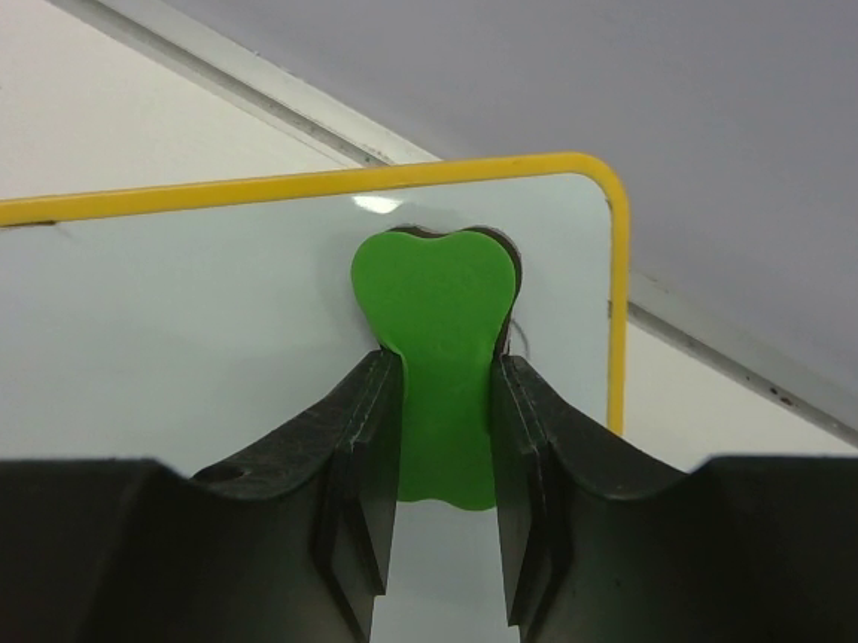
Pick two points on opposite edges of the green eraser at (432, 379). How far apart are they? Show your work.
Real size: about 6.6 cm
Edges: (430, 500), (436, 235)
Size in the image = sqrt((436 - 430)^2 + (500 - 235)^2) = 265 px
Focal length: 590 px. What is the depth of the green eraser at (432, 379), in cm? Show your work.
Depth = focal length * real size / size in the image = 590 * 6.6 / 265 = 14.7 cm
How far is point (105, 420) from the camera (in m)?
0.15
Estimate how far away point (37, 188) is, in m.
0.27
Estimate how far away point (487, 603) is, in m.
0.20
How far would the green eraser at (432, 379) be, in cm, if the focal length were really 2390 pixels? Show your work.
Depth = focal length * real size / size in the image = 2390 * 6.6 / 265 = 59.5 cm
